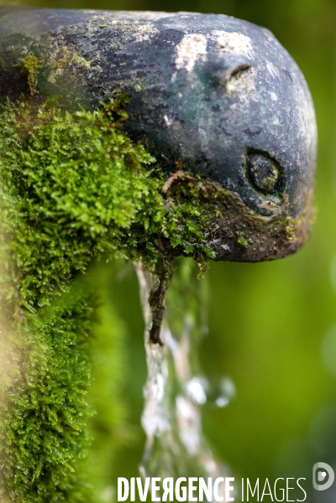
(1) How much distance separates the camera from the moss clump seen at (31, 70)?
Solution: 18 centimeters
